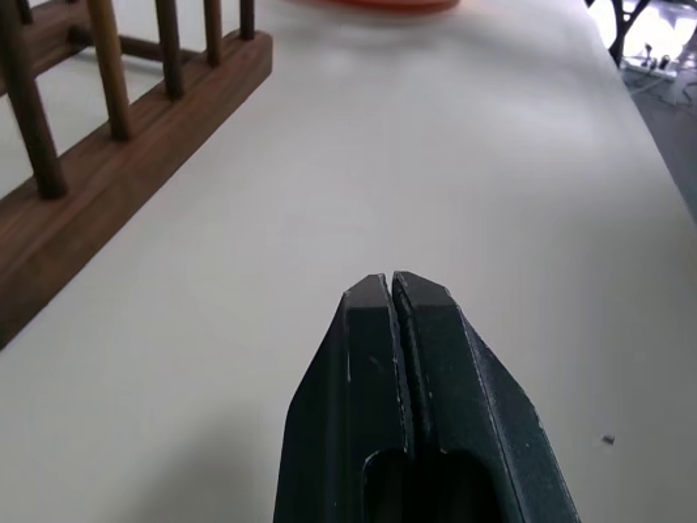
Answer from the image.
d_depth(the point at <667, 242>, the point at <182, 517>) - 99 millimeters
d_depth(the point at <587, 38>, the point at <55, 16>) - 120 millimeters
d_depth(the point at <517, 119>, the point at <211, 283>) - 111 millimeters
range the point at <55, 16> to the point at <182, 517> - 267 millimeters
